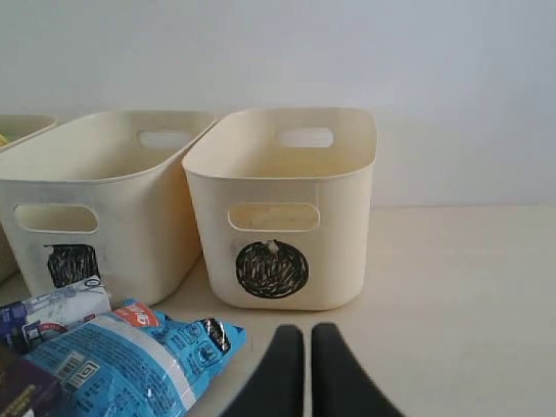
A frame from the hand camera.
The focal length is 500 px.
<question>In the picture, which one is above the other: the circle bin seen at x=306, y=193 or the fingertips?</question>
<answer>The circle bin seen at x=306, y=193</answer>
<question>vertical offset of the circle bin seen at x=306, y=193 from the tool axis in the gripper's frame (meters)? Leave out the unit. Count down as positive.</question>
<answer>0.049</answer>
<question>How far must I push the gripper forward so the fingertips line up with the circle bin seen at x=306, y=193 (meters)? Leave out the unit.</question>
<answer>0.295</answer>
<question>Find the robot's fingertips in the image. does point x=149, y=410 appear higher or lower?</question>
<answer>Lower</answer>
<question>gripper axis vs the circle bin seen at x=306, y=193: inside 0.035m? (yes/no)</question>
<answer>No</answer>
